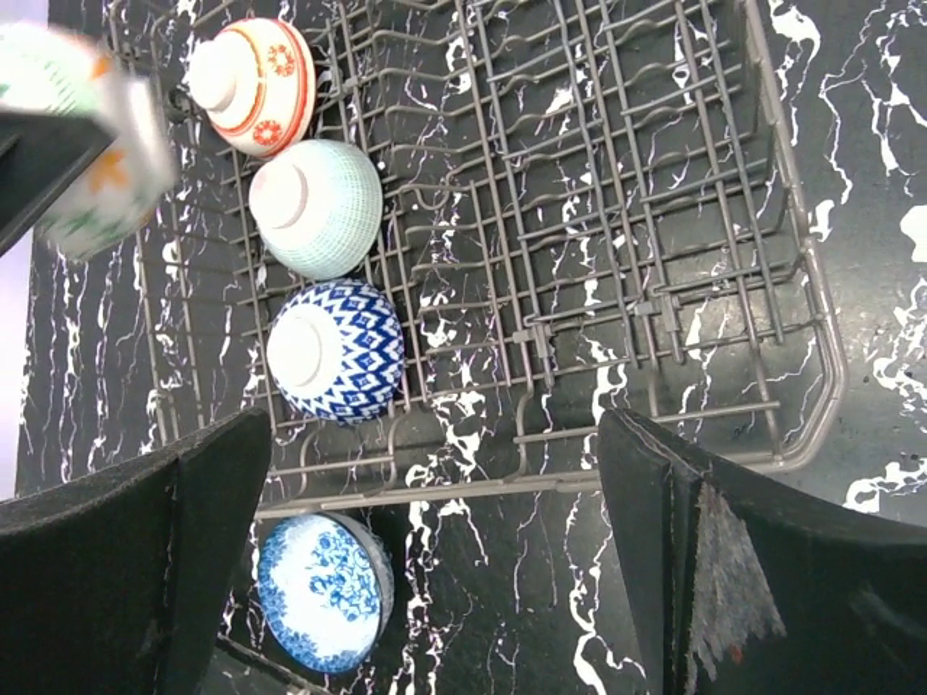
How far apart sideways are the gripper tips and the blue-white bowl at x=326, y=587, and in what direction? No need to be exact. Spell it out.
Left ten centimetres
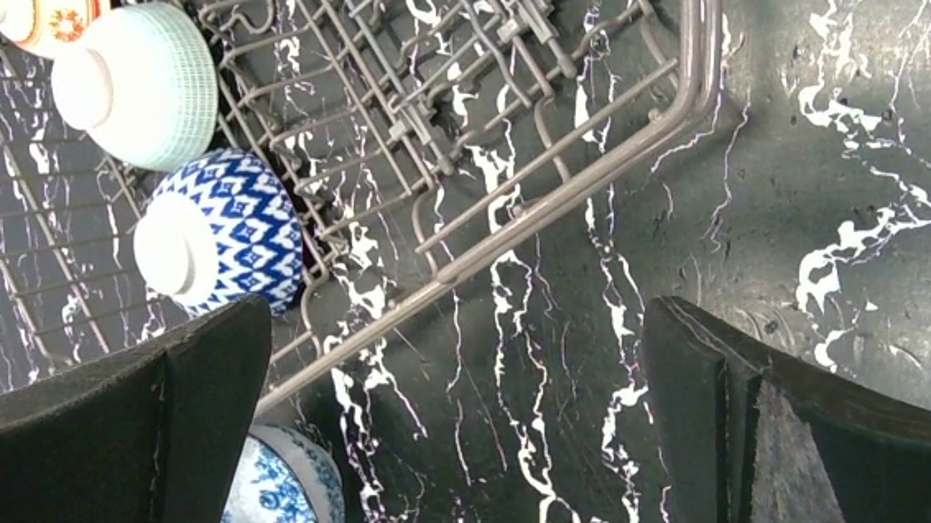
How far apart sideways are the gripper tips and the blue-white bowl at x=217, y=239, and in what direction? No need to be exact. Spell it out.
Left fifteen centimetres
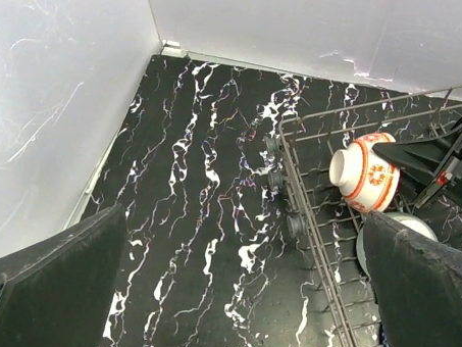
How far apart sideways are the gripper tips and the round ceramic bowl at x=365, y=179, and in what direction? No need to be exact. Spell it out.
Right fourteen centimetres
